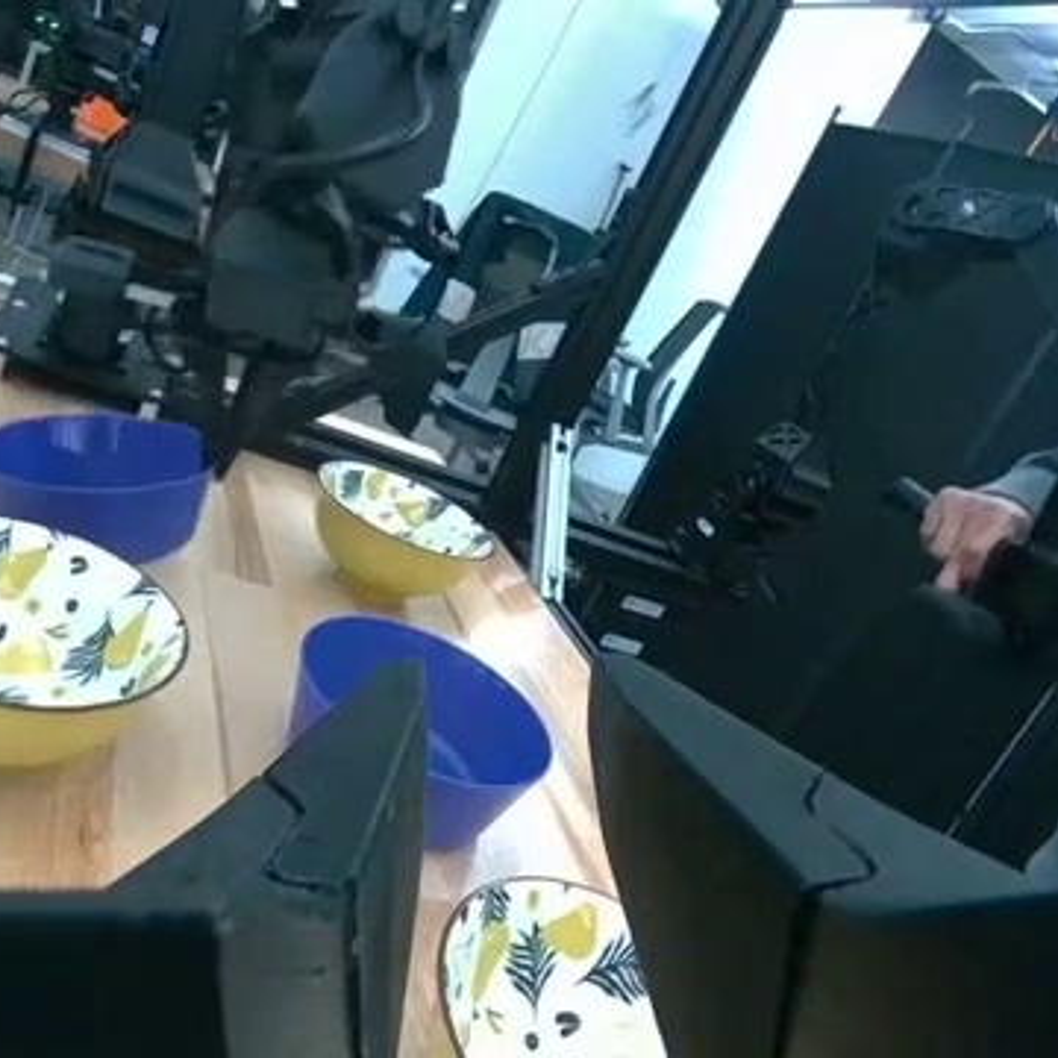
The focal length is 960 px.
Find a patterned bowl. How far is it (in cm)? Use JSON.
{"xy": [7, 633], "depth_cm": 38.5}
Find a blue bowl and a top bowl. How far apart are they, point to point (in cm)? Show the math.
Blue bowl: at (492, 750), depth ≈ 46.3 cm
Top bowl: at (380, 533), depth ≈ 56.6 cm
Gap in the image plane ≈ 12.2 cm
Depth gap = 56.6 - 46.3 = 10.3 cm
Distance = √(gap in the image plane² + depth gap²) = √(12.2² + 10.3²) = 16.0 cm
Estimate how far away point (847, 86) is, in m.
3.65
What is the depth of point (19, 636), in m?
0.39
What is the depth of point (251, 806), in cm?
7.0
